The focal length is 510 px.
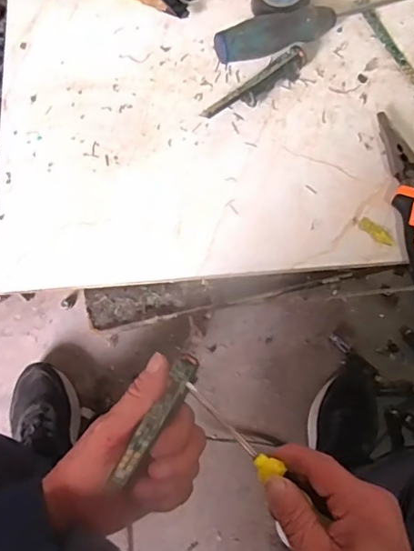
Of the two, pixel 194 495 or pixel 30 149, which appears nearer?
pixel 30 149

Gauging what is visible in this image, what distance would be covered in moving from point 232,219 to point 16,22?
255 mm

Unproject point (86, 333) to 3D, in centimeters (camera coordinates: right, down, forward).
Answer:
(-18.9, 9.2, 81.0)

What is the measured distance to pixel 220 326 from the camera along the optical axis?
0.812 m

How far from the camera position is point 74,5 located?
1.484 ft

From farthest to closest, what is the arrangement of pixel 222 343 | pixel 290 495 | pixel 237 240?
pixel 222 343
pixel 237 240
pixel 290 495

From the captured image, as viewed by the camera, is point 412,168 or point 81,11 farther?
point 81,11

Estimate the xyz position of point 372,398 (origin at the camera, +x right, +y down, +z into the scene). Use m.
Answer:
(0.241, 0.179, 0.727)

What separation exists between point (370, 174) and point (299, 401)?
454mm

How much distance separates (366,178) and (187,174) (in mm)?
142

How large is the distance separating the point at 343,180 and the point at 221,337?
0.447 metres

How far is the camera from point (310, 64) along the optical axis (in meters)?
0.437

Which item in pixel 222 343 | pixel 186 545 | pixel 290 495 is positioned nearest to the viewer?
pixel 290 495

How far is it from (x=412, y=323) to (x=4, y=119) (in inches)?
25.72

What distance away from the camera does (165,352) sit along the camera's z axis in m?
0.805

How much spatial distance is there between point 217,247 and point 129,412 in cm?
13.8

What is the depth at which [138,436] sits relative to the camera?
0.314 m

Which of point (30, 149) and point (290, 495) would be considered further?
point (30, 149)

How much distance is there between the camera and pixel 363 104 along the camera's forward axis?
0.424m

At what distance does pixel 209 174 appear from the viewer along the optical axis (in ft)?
1.338

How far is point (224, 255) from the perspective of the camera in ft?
1.272

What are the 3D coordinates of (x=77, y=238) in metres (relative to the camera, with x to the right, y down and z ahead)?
(-0.098, -0.028, 0.391)

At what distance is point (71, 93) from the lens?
0.428 m
